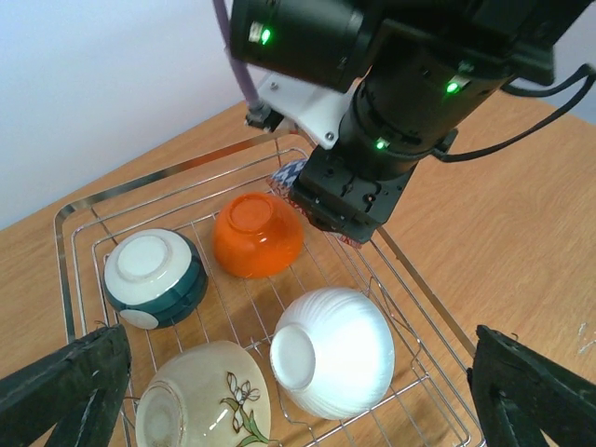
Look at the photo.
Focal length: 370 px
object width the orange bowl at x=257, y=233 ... 10.5 centimetres
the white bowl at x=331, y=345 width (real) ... 10.3 centimetres
